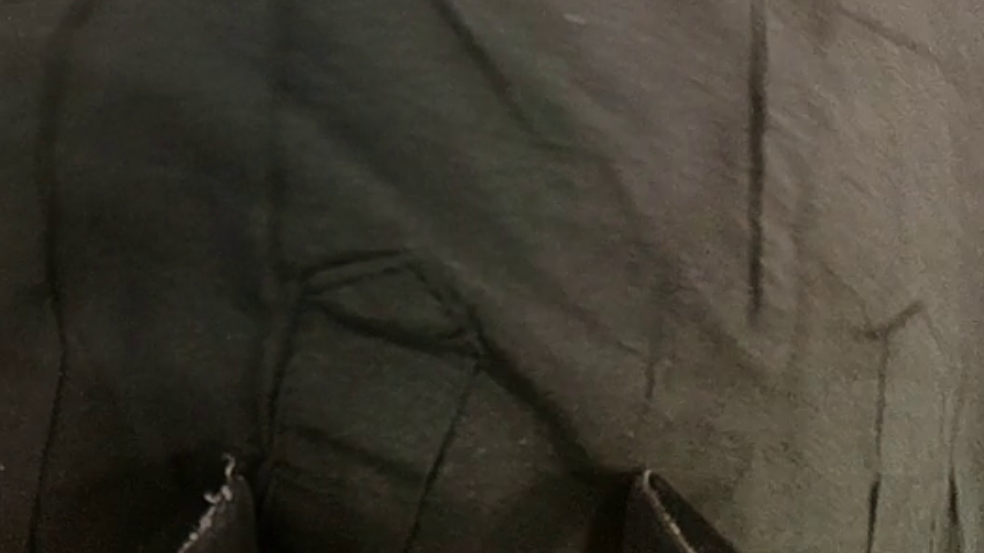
tool tip to the black cloth at pixel x=462, y=124 along axis (metres): 0.05
the black cloth at pixel x=462, y=124 vert. offset from the tool axis, wrist cam (metres; positive means down): -0.05
